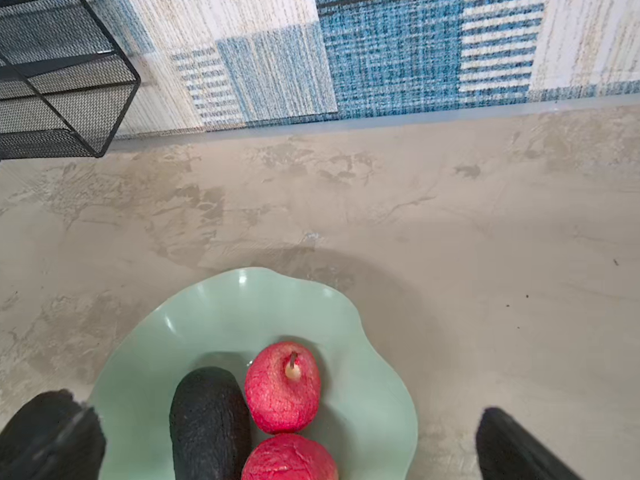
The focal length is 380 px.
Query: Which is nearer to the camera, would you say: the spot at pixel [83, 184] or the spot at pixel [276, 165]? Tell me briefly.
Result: That's the spot at pixel [276, 165].
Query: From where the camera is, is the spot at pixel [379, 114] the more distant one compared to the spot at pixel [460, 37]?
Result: Yes.
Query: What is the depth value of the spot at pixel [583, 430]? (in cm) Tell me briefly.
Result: Estimated at 25.9 centimetres.
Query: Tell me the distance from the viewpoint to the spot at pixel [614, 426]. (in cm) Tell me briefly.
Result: It's 25.7 centimetres away.
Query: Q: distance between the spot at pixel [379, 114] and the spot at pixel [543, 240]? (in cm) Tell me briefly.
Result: That's roughly 23.8 centimetres.
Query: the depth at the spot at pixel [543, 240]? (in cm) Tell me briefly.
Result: Approximately 32.9 centimetres.
